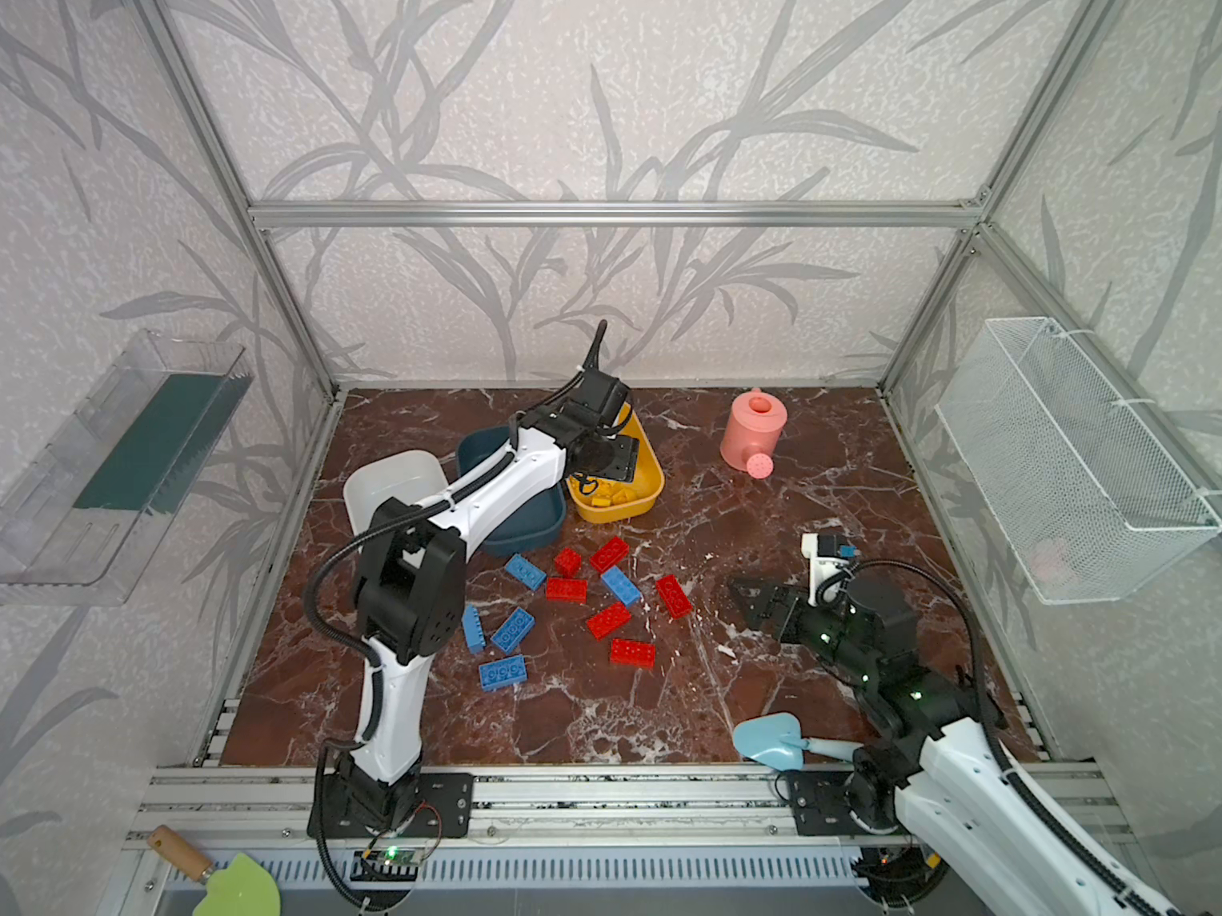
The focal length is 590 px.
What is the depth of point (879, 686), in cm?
62.7
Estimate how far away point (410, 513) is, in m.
0.52
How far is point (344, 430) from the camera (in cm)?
115.9
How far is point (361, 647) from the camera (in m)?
0.54
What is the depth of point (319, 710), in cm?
83.1
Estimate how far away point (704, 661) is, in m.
0.87
